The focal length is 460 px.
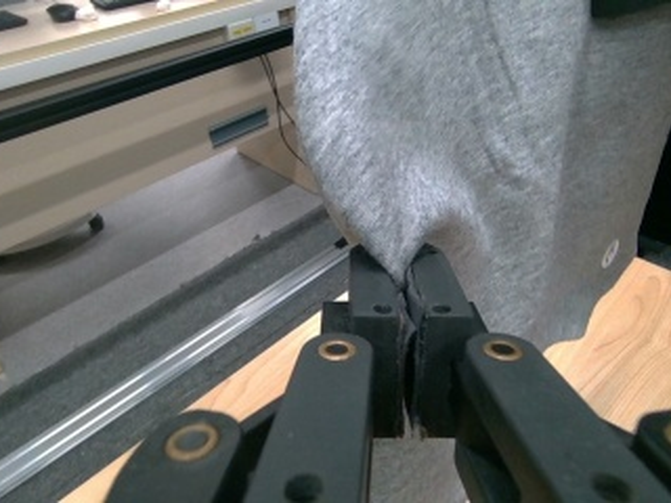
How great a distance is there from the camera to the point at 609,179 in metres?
0.175

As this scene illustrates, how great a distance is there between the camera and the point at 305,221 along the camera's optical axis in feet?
5.381

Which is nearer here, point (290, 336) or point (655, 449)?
point (655, 449)

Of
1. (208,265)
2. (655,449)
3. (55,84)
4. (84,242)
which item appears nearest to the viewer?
(655,449)

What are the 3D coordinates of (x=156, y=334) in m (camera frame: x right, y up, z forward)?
(-0.503, -0.233, 1.289)

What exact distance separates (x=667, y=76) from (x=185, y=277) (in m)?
1.429

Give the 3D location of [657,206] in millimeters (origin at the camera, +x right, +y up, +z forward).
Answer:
(870, 122, 1199)

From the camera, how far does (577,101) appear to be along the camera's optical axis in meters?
0.151

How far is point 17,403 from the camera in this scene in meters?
1.153

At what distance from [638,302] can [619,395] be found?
12.6 centimetres

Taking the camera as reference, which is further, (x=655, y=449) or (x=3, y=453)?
(x=3, y=453)

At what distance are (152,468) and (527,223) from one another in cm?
13.7

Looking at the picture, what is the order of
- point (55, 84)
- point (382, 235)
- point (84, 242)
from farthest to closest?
point (84, 242) > point (55, 84) > point (382, 235)

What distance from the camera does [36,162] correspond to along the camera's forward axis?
109.1cm

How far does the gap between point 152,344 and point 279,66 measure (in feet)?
2.984

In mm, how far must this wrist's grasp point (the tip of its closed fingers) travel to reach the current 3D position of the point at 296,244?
1435

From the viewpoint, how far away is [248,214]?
1696 mm

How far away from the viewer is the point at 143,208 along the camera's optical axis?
1.786m

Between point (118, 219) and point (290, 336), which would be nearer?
point (290, 336)

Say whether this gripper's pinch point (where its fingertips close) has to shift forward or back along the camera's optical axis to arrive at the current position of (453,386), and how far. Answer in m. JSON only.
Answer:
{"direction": "back", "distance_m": 0.035}

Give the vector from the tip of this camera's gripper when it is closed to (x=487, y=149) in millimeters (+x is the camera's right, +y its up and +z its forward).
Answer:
(31, 37, 16)

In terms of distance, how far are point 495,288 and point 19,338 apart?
1530mm

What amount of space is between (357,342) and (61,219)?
4.342 feet

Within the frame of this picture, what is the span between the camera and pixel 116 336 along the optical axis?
4.242 ft

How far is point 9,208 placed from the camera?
1094 millimetres

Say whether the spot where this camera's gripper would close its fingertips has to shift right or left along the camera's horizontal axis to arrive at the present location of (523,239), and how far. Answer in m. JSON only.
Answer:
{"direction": "right", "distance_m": 0.052}

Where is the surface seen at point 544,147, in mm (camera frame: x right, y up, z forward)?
(66, 33, 142)
